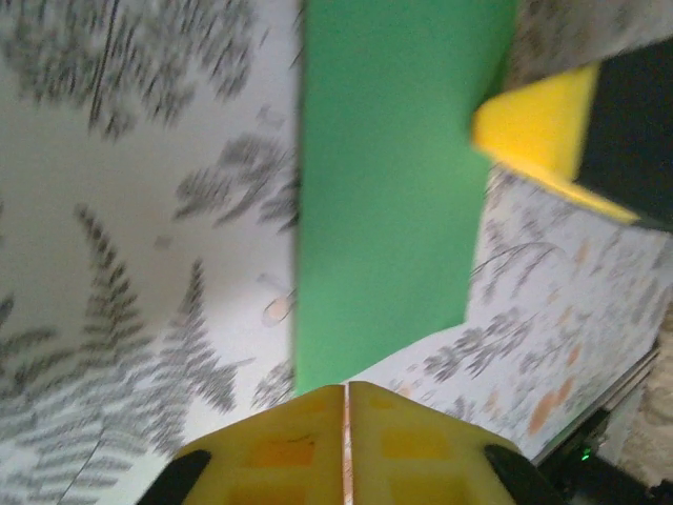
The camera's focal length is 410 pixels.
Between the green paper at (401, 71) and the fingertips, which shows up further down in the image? the fingertips
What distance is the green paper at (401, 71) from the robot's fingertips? 3.8 inches
